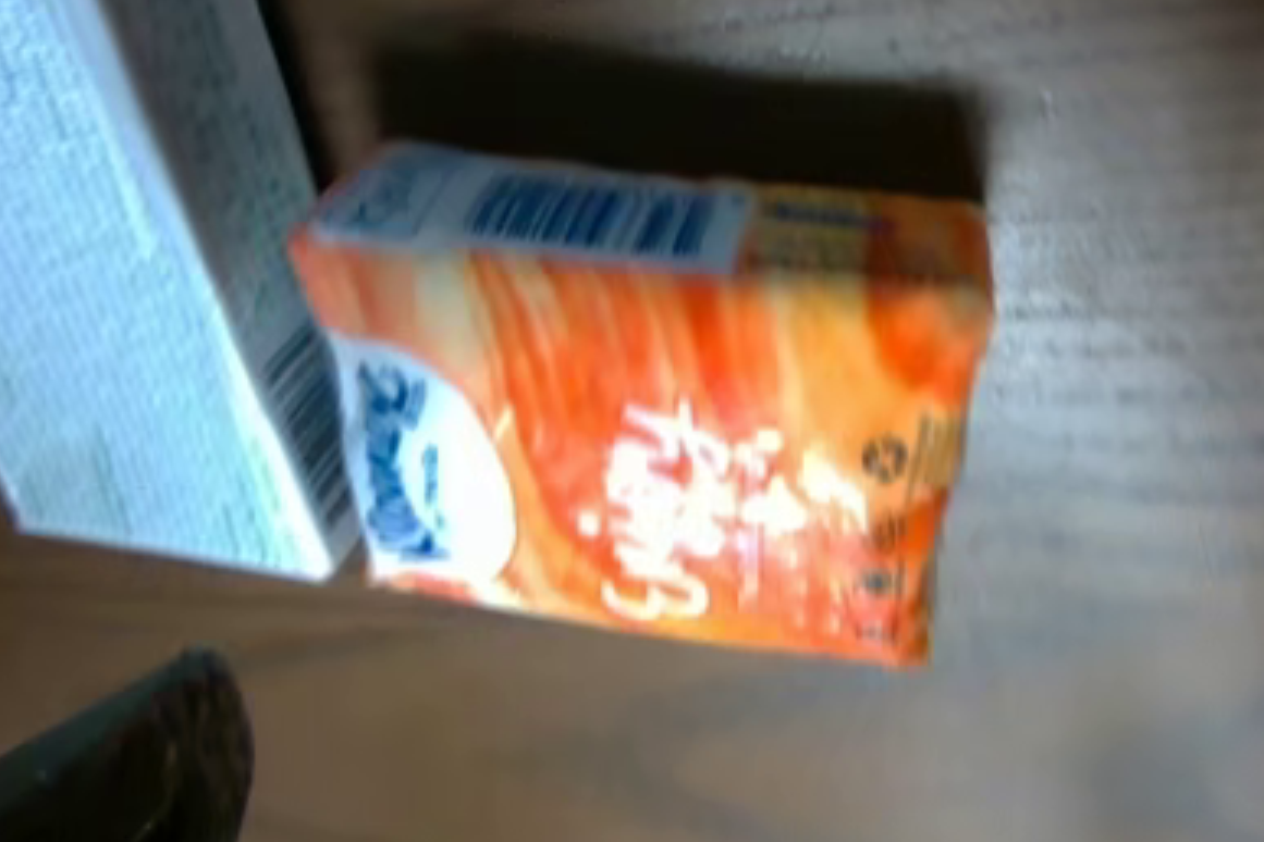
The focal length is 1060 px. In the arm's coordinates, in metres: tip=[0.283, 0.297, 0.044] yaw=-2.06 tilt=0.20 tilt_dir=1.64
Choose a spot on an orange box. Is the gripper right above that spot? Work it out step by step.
Orange box: at (658, 360)
Going straight down, the gripper lands at: (804, 548)
Gap right in the image ≈ -0.015 m
Gap up in the image ≈ 0.022 m
Image right, in the arm's axes = (cos(yaw), sin(yaw)) = (cos(-2.06), sin(-2.06)) = (-0.470, -0.883)
Image up, in the arm's axes = (-sin(yaw), cos(yaw)) = (0.883, -0.470)
Move = gap right × image right + gap up × image up = -0.015 × (-0.470, -0.883) + 0.022 × (0.883, -0.470) = (0.026, 0.003) m
Target = tip + move = (0.283, 0.297) + (0.026, 0.003) = (0.309, 0.300) m
Length of the move = √(0.026² + 0.003²) = 0.026 m
Lined up (within 0.02 m)? 0.026 ≥ 0.02, so no
